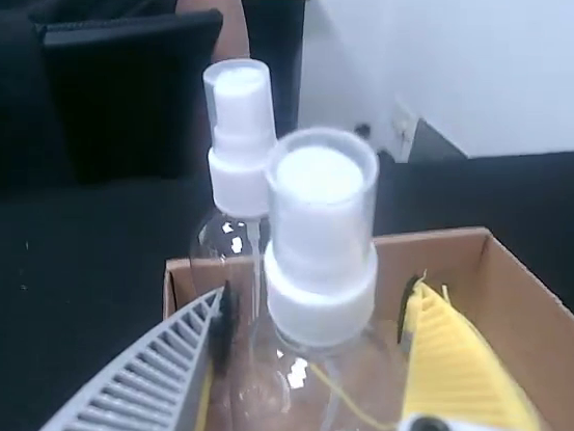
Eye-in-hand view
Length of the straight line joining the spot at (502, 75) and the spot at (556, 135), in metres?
around 0.199 m
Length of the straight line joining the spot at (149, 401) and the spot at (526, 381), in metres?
around 0.188 m
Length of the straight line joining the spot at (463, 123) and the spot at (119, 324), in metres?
around 1.104 m
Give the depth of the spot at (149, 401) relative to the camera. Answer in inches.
around 3.4 in
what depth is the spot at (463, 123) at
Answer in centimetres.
around 117.8 cm
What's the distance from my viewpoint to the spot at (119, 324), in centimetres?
around 25.1 cm
